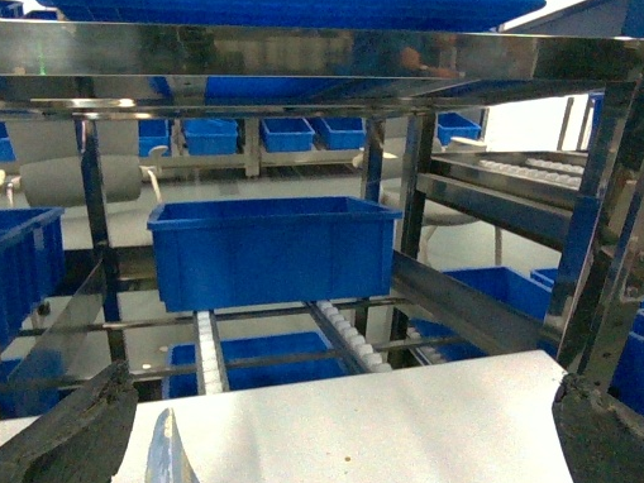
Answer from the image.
<question>Between the surface at (218, 290) and the surface at (376, 128), which is further from where the shot was taken?</question>
<answer>The surface at (376, 128).</answer>
<question>Distance of the surface at (596, 290) from the lens in centimetres? Round it. Don't use digits.</question>
<answer>Sixty-two centimetres.</answer>
<question>What's the camera's distance to the surface at (14, 252) in centimetres? Round it. Don't use digits.</question>
<answer>Seventy-eight centimetres.</answer>
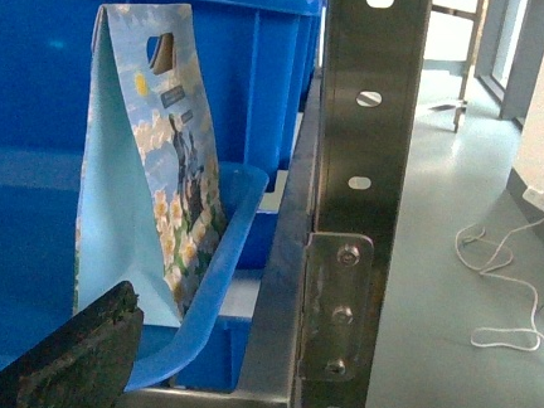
<question>Between the surface at (67, 353) and the flowered bag at (150, 175), which is further from where the shot was taken?</question>
<answer>The flowered bag at (150, 175).</answer>
<question>Distance of the surface at (336, 150) from the lens in centimetres? Round it. Don't use digits.</question>
<answer>Twenty-seven centimetres.</answer>
<question>What's the camera's distance to the surface at (146, 83) in centimetres? Round it. Don't use digits.</question>
<answer>Twenty-four centimetres.</answer>
